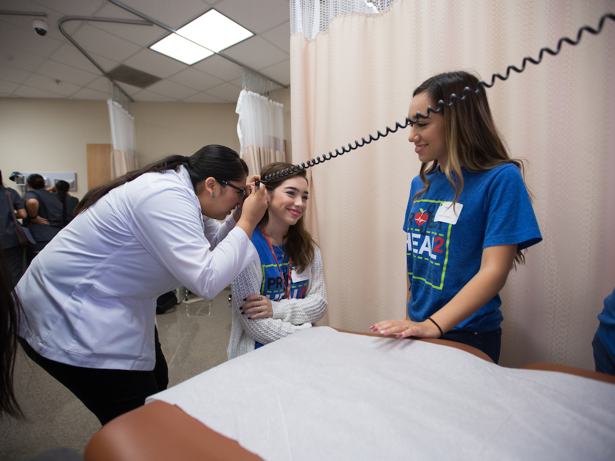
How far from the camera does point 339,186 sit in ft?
5.38

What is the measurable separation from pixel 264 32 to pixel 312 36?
142 cm

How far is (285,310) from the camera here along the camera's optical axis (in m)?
1.09

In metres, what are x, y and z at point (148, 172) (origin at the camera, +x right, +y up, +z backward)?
(-0.51, 0.19, -0.99)

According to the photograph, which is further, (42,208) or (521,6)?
(42,208)

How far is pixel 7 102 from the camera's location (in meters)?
4.38

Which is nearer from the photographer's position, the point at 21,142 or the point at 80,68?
the point at 80,68

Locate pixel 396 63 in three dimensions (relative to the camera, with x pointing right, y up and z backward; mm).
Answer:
(416, 782, -1447)

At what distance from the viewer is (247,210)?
3.36ft

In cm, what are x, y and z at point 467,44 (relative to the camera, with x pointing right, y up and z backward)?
(64, 74, -124)

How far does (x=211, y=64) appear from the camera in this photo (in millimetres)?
3424

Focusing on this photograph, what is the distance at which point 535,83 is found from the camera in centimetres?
112

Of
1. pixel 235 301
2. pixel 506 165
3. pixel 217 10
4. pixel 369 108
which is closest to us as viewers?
pixel 506 165

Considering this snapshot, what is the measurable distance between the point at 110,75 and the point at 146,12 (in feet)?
5.36

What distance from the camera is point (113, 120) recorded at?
393 centimetres

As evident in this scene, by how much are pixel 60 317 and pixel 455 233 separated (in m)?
1.12

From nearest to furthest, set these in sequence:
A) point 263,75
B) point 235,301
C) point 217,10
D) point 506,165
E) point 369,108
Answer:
point 506,165, point 235,301, point 369,108, point 217,10, point 263,75

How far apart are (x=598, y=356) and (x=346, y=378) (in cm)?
55

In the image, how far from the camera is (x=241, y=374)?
580mm

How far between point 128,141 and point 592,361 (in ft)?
16.4

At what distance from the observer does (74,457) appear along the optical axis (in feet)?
1.50

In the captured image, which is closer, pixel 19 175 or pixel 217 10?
pixel 217 10

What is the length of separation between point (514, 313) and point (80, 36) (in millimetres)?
3977
